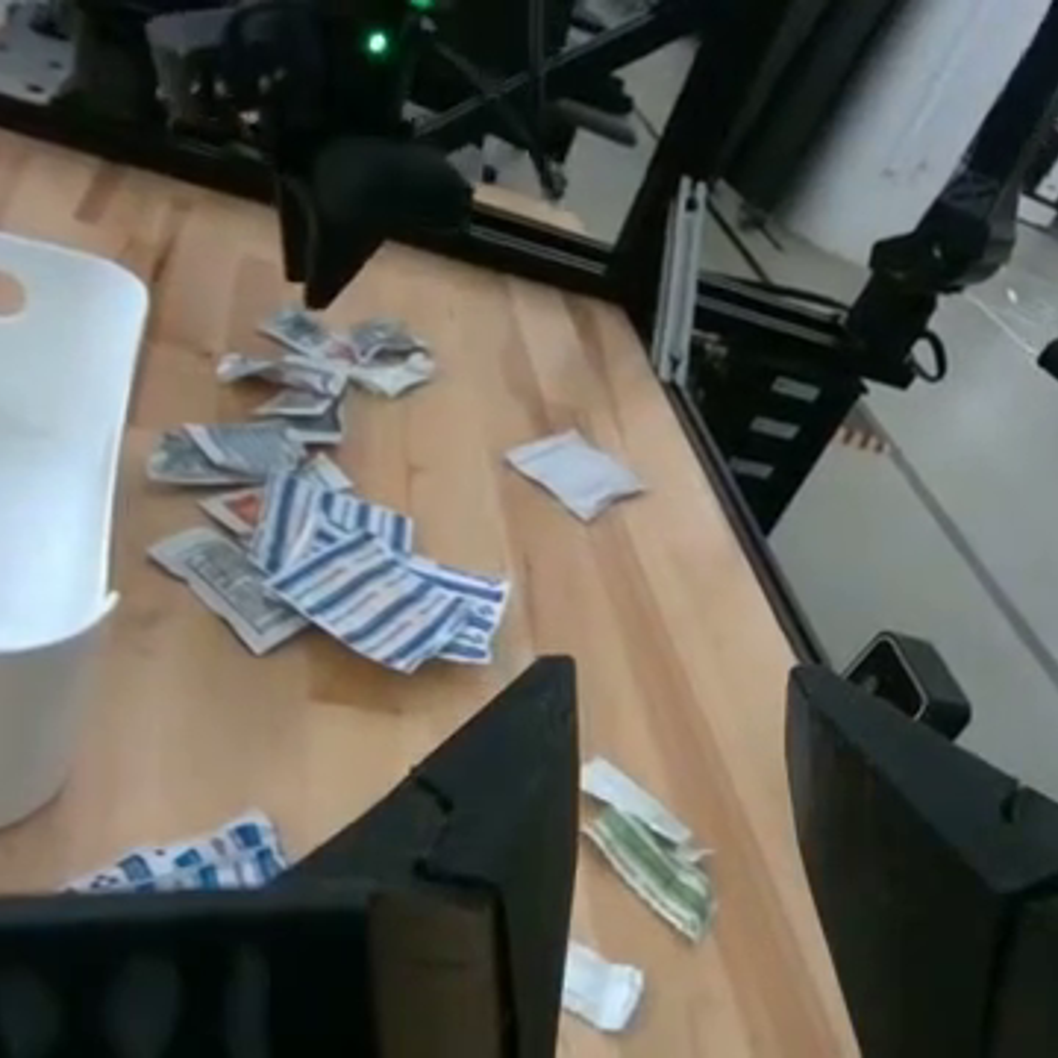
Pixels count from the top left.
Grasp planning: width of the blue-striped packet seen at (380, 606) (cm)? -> Close to 6.2 centimetres.
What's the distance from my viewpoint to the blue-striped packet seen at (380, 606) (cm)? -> The blue-striped packet seen at (380, 606) sits about 36.2 centimetres away.
